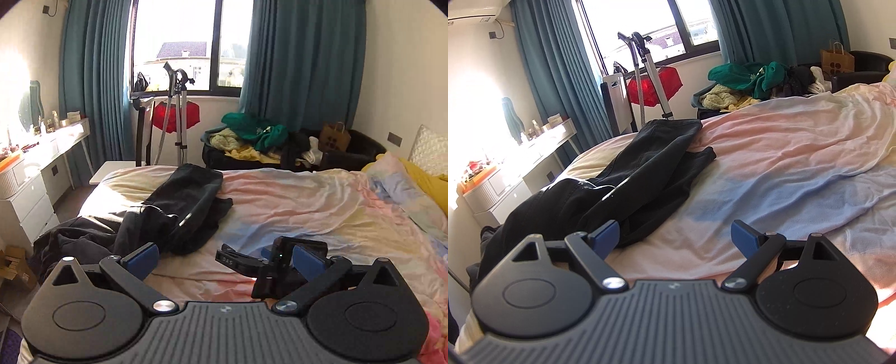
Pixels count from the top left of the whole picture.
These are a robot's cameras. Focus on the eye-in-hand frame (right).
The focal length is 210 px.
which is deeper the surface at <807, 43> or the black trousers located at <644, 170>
the surface at <807, 43>
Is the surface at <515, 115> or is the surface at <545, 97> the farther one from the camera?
the surface at <545, 97>
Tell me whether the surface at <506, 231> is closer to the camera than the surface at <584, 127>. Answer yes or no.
yes
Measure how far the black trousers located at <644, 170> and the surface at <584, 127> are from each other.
roughly 1.75 m
